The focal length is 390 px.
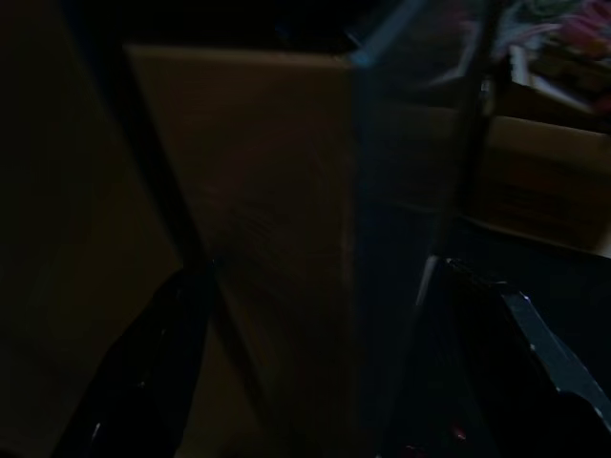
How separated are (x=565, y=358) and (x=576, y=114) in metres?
1.058

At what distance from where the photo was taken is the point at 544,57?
949mm

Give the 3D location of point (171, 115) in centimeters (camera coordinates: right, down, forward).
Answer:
(-2.7, -2.3, 7.8)

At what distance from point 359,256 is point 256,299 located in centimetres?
3.5

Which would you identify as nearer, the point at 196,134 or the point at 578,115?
the point at 196,134

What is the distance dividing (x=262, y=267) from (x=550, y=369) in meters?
0.066

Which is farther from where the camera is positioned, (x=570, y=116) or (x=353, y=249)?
(x=570, y=116)

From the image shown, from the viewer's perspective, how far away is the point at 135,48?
7.1 centimetres

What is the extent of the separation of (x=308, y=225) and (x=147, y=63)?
4.5 cm

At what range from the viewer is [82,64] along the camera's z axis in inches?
3.07

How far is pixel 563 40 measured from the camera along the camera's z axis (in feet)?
3.105

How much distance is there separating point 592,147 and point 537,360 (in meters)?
1.044

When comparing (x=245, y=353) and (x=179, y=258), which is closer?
(x=179, y=258)

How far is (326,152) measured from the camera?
0.235ft

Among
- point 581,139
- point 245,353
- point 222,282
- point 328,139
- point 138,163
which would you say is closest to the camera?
point 328,139

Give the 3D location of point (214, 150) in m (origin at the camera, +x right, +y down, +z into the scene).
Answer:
(-0.019, -0.016, 0.080)

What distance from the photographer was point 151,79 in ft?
0.243

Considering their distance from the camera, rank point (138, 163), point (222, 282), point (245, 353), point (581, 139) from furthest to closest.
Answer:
point (581, 139) → point (245, 353) → point (222, 282) → point (138, 163)

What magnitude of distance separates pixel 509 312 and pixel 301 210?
0.046 metres

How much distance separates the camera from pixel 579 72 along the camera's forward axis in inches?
36.09

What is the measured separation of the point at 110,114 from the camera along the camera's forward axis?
0.275 feet

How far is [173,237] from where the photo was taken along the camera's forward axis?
0.341ft

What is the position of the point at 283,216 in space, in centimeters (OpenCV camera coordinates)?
(-0.5, -0.3, 8.7)
